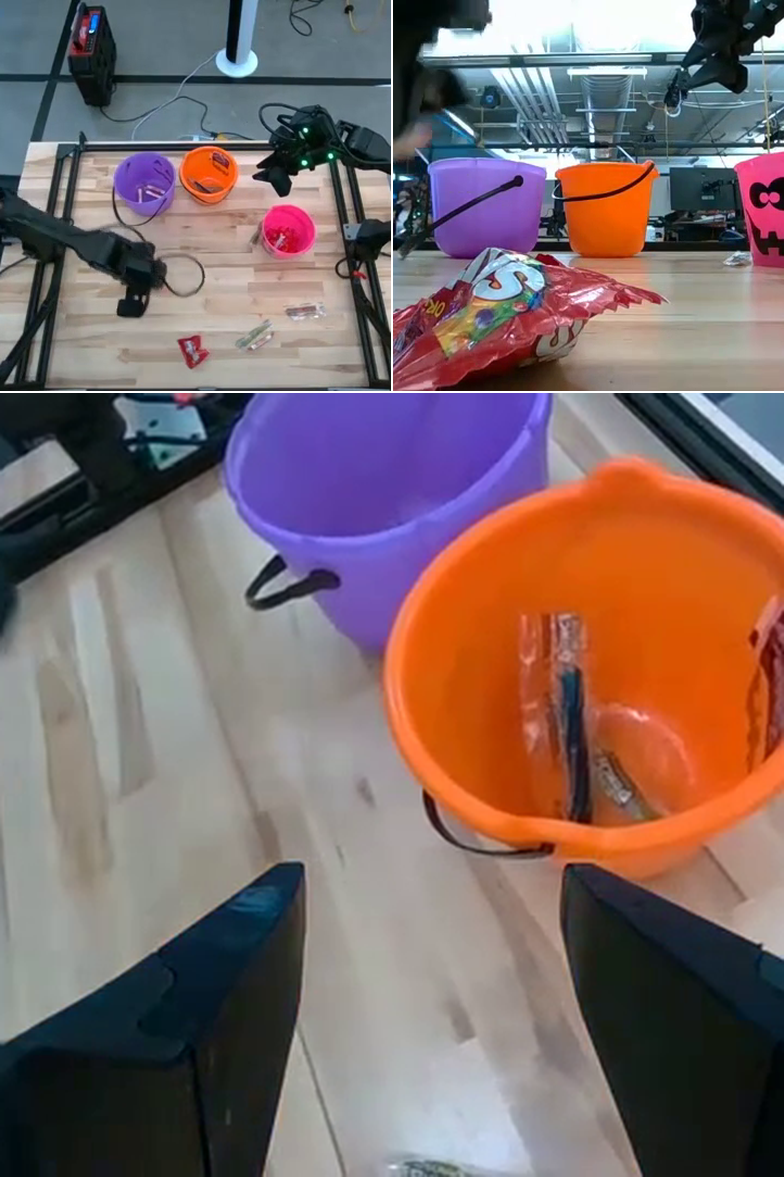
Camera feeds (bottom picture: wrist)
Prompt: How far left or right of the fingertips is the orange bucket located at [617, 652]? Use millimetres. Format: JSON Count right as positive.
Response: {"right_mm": 107}

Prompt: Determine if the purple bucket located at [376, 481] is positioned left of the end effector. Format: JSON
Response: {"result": true}

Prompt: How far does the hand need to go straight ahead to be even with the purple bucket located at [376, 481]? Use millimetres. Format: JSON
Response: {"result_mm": 419}

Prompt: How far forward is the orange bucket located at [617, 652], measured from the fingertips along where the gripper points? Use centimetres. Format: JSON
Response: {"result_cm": 26.2}

